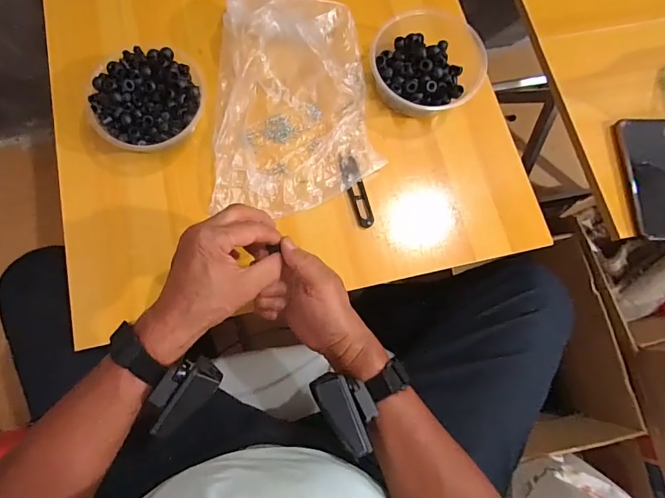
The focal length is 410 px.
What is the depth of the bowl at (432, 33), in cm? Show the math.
Endpoints: (370, 64), (487, 64)
Actual span ~ 15.8 cm
Apparent span = 487 - 370 = 117 px
Distance = focal length * actual span / apparent span = 410 * 15.8 / 117 = 55.4 cm
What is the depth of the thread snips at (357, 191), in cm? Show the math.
Endpoints: (344, 155), (367, 229)
Actual span ~ 9.9 cm
Apparent span = sqrt((367 - 344)**2 + (229 - 155)**2) = 77 px
Distance = focal length * actual span / apparent span = 410 * 9.9 / 77 = 52.7 cm
